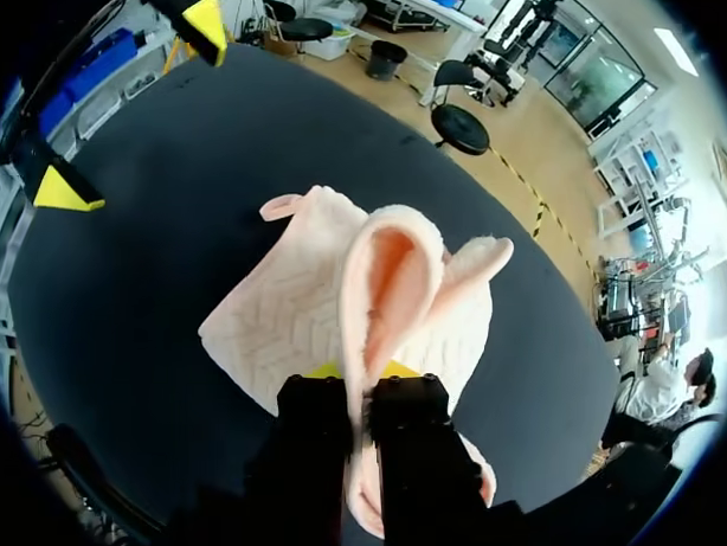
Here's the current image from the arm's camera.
Is the spot at (542, 167) nearer to the camera than the spot at (480, 347), or the other way round? Tell me briefly.

The spot at (480, 347), I think.

How much distance separates the camera from the spot at (507, 145) in inches? No need to be exact. Tell me briefly.

It's roughly 62 inches from the lens.

Of the spot at (499, 198) and the spot at (432, 188), which is a longer way from the camera? Tell me briefly.

The spot at (499, 198) is further.

Checking: how far is the spot at (480, 347) from the spot at (342, 161) in inches? No need to be exact. Tell me briefly.

approx 10 inches

